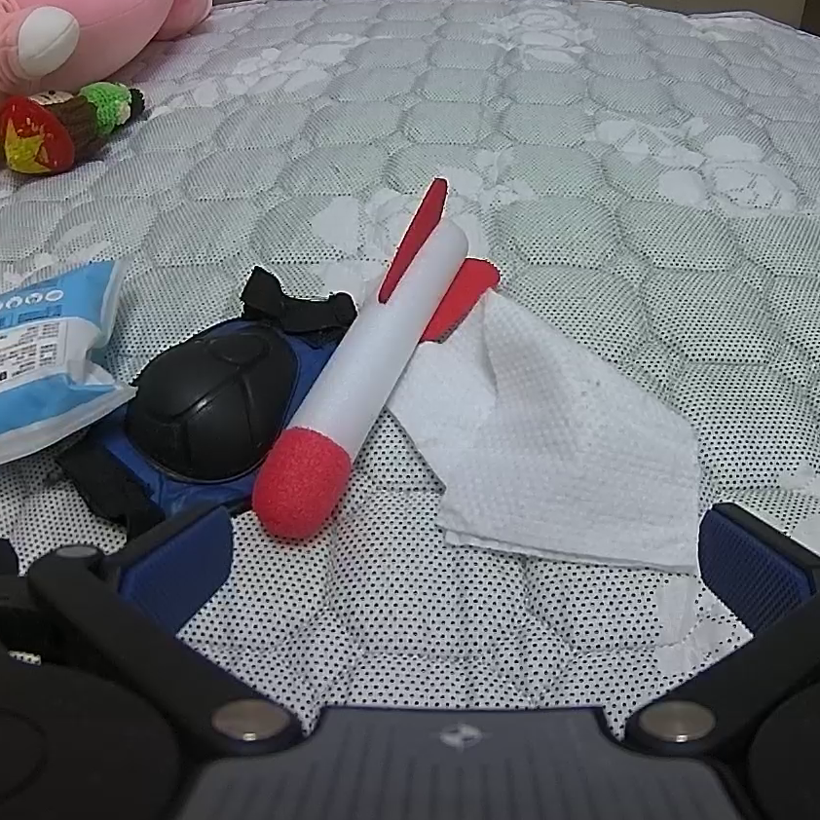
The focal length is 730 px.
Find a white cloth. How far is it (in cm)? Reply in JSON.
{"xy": [550, 454], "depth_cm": 26.8}
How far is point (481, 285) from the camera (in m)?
0.352
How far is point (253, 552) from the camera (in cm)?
25.4
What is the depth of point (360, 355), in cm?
29.4
